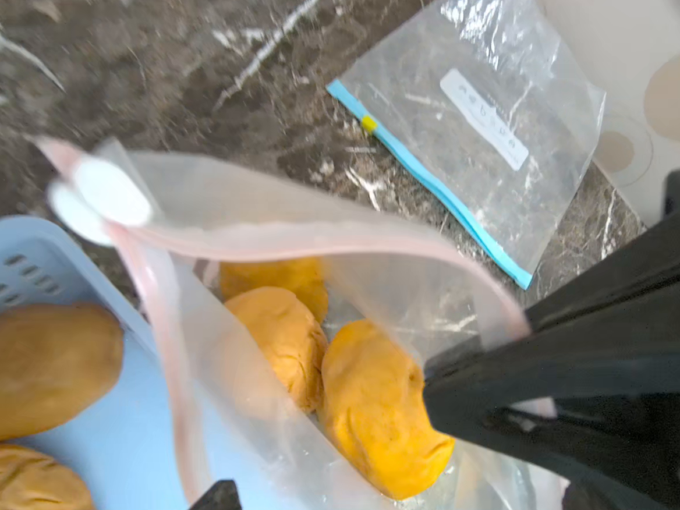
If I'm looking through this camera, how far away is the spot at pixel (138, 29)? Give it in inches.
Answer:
13.9 inches
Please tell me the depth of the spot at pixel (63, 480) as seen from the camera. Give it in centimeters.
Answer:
22.5 centimeters
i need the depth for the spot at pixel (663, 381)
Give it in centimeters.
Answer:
6.4 centimeters
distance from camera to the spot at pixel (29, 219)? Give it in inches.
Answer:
8.3 inches
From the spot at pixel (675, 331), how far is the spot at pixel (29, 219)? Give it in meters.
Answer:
0.254 meters
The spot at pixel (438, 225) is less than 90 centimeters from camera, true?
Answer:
Yes
